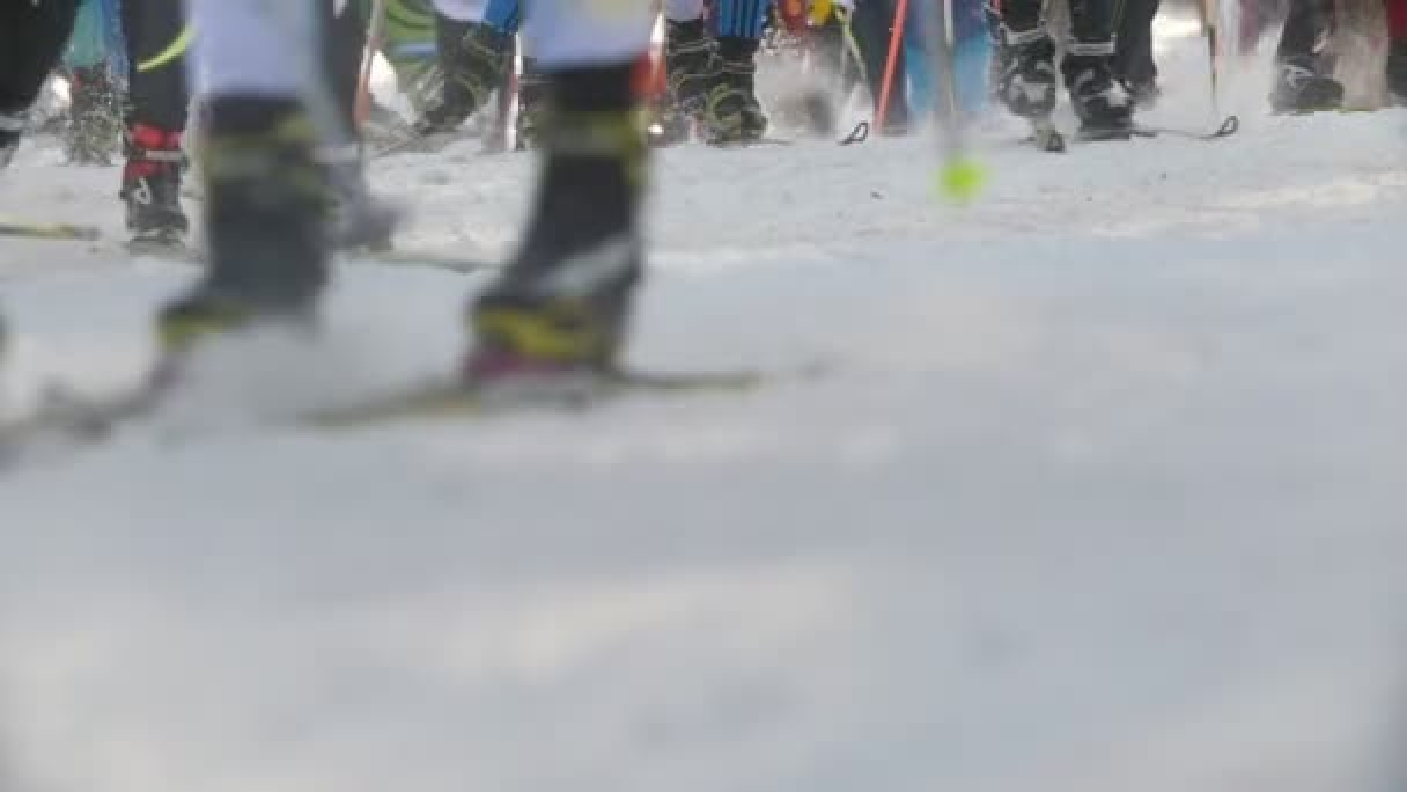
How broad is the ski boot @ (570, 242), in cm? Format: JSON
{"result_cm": 11.6}
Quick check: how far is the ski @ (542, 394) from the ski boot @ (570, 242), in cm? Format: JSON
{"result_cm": 20.5}
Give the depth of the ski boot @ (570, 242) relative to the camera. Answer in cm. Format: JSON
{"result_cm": 298.6}
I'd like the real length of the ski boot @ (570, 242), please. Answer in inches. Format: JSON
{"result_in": 12.9}
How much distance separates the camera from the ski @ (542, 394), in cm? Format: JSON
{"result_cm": 285.1}
